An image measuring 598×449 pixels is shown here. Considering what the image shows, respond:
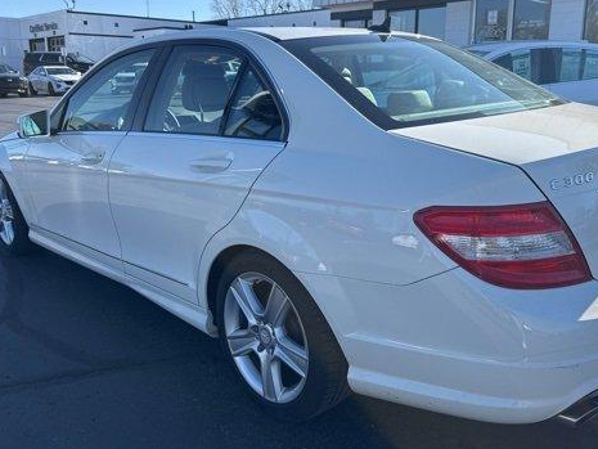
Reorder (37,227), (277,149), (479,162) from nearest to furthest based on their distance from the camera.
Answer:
(479,162), (277,149), (37,227)

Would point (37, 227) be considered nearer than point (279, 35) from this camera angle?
No

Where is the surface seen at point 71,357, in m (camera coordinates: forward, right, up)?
(3.54, -1.25, -0.73)

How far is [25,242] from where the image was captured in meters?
5.13

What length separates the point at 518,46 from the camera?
7885 millimetres

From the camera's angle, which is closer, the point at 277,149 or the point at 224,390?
the point at 277,149

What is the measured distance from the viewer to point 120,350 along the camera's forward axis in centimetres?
361

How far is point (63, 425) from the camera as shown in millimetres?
2906

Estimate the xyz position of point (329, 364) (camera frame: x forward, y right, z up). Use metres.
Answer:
(2.52, 0.12, -0.56)

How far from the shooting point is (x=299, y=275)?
2450mm

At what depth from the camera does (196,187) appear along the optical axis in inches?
116

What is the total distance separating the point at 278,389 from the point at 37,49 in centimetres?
5726

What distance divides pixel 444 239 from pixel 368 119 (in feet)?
2.02

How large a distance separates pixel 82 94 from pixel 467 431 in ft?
10.3

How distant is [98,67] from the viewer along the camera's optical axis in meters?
4.09

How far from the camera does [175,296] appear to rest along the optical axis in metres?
3.30

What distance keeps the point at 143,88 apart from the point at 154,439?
6.19 feet

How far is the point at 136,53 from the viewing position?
374 cm

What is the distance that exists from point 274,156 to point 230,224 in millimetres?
375

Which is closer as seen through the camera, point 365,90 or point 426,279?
point 426,279

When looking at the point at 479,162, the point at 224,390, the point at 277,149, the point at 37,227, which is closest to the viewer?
the point at 479,162

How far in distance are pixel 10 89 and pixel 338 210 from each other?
3215 cm

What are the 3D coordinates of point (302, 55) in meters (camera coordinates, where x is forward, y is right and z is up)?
(2.77, 0.02, 0.74)
